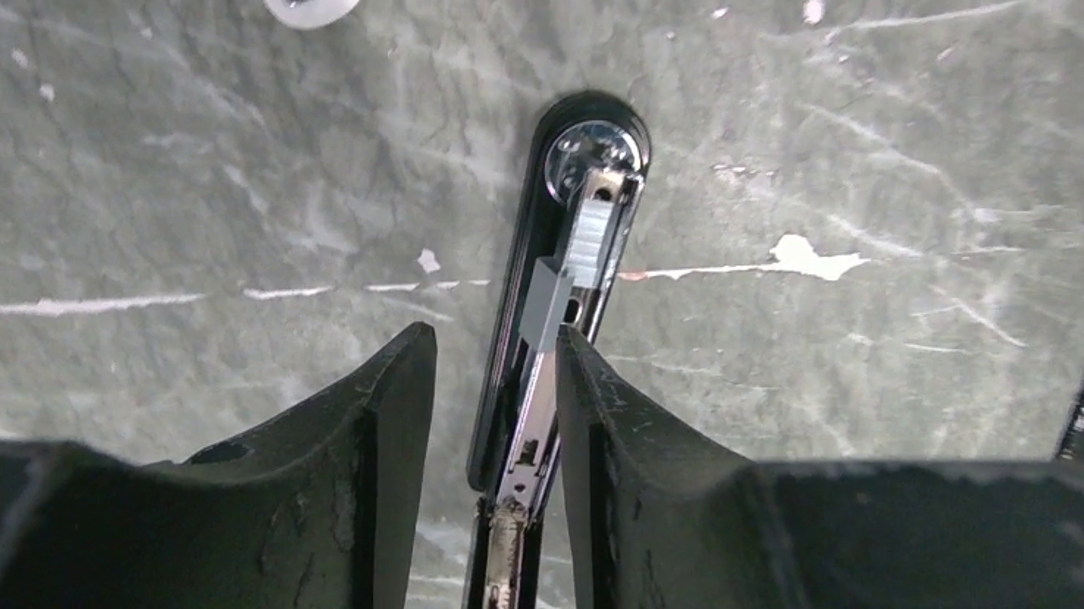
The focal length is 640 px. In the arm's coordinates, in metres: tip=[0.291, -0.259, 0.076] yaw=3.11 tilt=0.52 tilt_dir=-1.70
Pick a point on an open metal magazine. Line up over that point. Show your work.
Open metal magazine: at (575, 228)
Where the gripper would land: (492, 240)
Error right in the image ≈ 0.024 m
Error up in the image ≈ 0.014 m
Image right, in the arm's axes = (cos(yaw), sin(yaw)) = (cos(3.11), sin(3.11)) = (-1.000, 0.032)
Image up, in the arm's axes = (-sin(yaw), cos(yaw)) = (-0.032, -1.000)
Move = error right × image right + error up × image up = 0.024 × (-1.000, 0.032) + 0.014 × (-0.032, -1.000) = (-0.024, -0.013) m
Target = tip + move = (0.291, -0.259) + (-0.024, -0.013) = (0.267, -0.272) m
Length of the move = √((-0.024)² + (-0.013)²) = 0.027 m
Lined up to begin with (within 0.02 m)? 0.027 ≥ 0.02, so no
